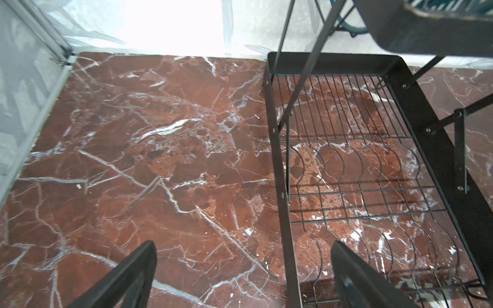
1. What's the fingertip-to-target distance if the target is the dish rack seen at (377, 190)? Reply in plain English.
Close to 29.0 cm.
